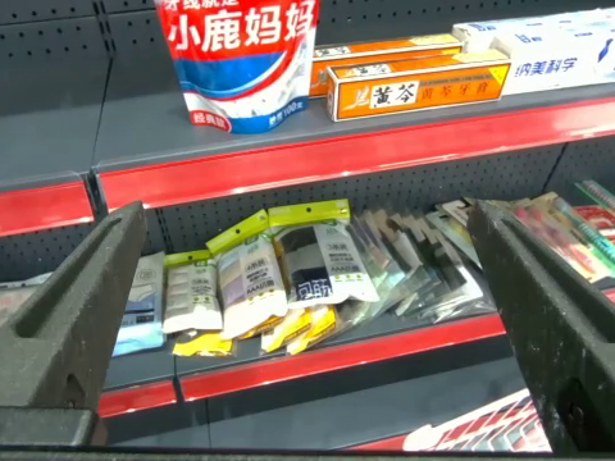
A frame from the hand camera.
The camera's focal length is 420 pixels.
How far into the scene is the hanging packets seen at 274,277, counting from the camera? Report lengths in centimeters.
70.6
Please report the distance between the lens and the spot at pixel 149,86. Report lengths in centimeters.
50.2
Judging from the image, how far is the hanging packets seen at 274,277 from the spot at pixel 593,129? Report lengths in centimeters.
46.6
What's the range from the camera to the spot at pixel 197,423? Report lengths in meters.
0.961
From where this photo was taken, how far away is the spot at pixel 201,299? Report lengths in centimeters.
71.5
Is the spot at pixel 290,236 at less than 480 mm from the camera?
no
